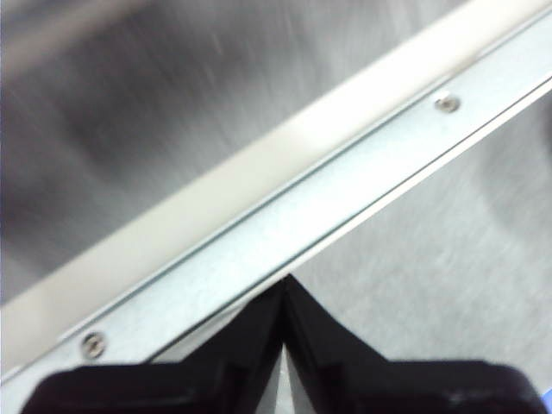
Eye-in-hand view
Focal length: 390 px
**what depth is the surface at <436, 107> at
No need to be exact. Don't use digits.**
six inches

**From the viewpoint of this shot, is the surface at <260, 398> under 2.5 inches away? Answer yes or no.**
no

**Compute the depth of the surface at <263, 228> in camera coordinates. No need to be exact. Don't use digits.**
five inches

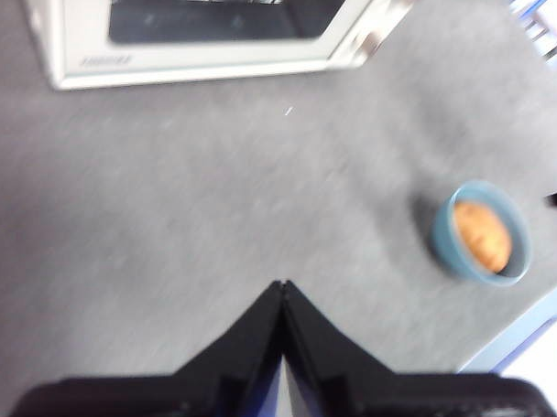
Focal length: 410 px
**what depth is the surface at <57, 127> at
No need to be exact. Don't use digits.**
fifteen inches

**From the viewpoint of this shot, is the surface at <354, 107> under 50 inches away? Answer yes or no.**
yes

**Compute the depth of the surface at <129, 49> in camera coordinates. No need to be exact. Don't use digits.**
fourteen inches

